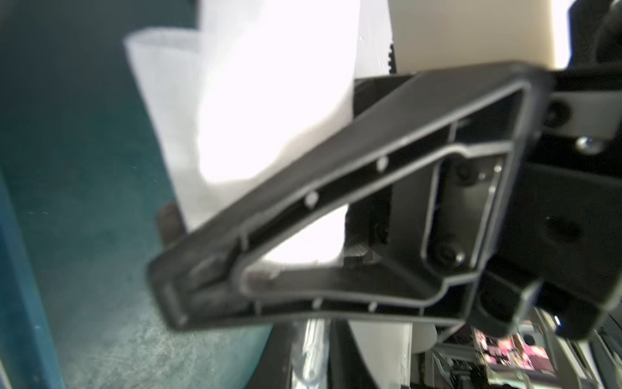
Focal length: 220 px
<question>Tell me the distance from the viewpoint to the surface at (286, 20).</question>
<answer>It's roughly 43 mm from the lens.</answer>
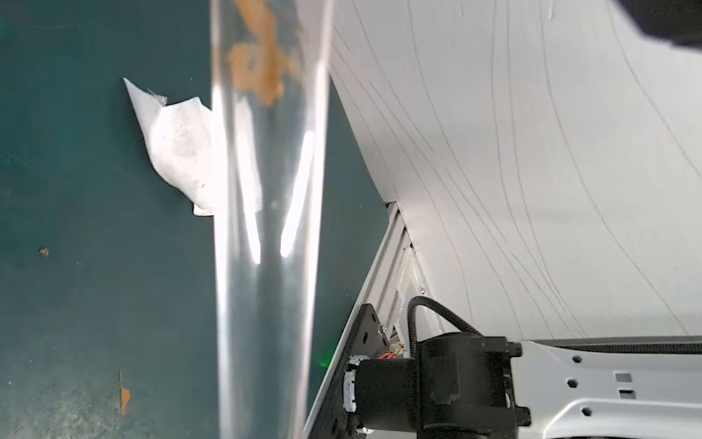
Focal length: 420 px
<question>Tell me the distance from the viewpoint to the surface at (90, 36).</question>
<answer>It's roughly 231 mm from the lens.</answer>
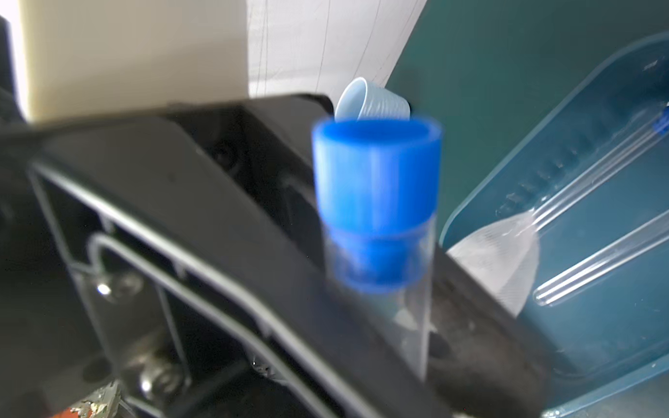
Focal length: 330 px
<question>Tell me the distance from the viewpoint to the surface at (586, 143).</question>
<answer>It's roughly 245 mm from the lens.</answer>
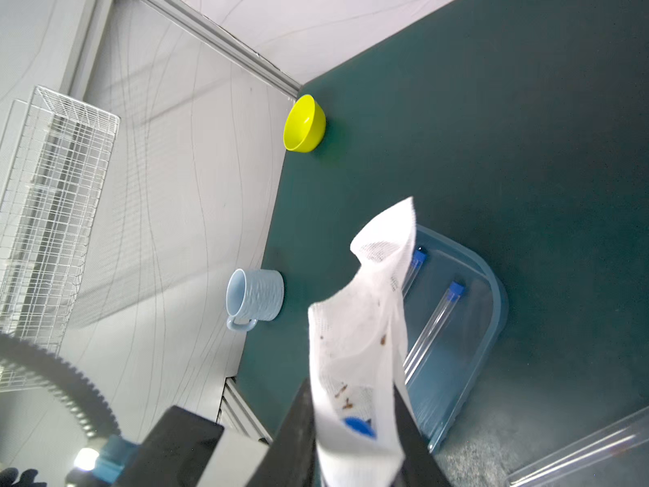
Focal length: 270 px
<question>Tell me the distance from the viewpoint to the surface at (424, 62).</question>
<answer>It's roughly 415 mm from the lens.</answer>
